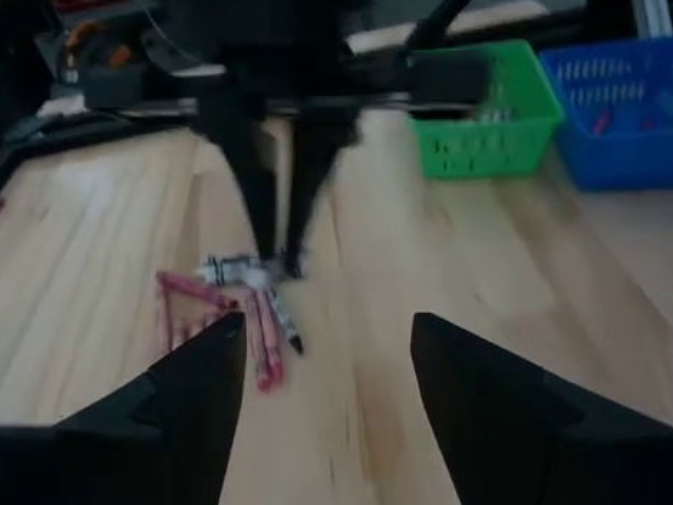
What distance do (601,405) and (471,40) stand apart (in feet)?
1.93

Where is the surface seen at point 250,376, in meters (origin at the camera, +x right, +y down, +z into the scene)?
(-0.056, 0.080, 0.294)

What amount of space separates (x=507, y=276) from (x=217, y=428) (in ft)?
0.94

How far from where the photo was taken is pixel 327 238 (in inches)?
14.91

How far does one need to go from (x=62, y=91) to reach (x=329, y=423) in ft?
6.90

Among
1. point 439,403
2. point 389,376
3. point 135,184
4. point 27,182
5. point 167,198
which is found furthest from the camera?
point 27,182

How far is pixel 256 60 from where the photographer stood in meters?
0.20

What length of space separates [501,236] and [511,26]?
1.155ft

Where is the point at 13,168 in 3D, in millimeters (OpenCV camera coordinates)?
(-405, -106, 547)

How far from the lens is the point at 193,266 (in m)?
0.38

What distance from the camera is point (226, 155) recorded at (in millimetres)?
207

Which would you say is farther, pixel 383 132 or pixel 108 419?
pixel 383 132

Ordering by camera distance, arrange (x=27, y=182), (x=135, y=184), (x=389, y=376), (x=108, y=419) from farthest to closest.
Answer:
1. (x=27, y=182)
2. (x=135, y=184)
3. (x=389, y=376)
4. (x=108, y=419)

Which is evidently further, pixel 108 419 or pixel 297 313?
pixel 297 313

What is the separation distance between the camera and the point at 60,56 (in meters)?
1.88

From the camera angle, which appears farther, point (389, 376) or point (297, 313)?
point (297, 313)

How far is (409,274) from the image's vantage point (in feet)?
1.12

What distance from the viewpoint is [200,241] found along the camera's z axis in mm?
400

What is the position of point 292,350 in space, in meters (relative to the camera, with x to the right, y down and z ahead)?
(-0.030, 0.065, 0.305)

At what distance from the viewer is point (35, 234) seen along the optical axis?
1.455 feet

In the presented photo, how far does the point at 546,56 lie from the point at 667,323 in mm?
265

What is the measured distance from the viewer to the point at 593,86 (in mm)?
447

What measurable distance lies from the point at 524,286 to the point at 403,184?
5.67 inches
